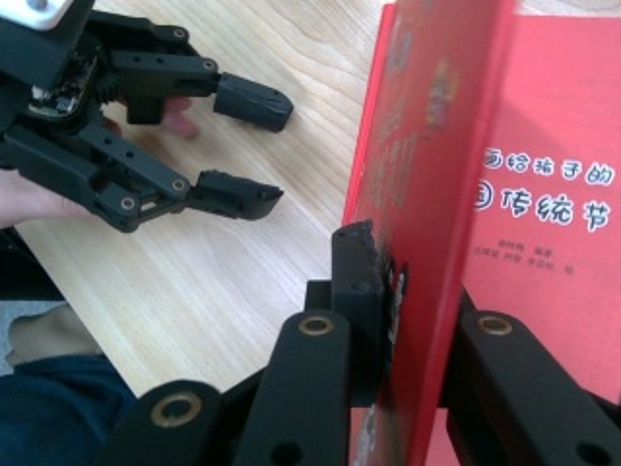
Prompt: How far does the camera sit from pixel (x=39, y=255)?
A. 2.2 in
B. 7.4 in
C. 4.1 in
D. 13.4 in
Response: D

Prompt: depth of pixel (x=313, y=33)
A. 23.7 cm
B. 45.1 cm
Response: A

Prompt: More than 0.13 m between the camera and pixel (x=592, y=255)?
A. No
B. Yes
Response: B

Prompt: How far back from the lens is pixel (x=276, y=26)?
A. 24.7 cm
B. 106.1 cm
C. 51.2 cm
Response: A

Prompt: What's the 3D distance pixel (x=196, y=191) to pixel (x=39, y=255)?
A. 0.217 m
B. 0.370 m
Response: A

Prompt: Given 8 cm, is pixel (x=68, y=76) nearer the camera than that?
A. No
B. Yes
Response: A

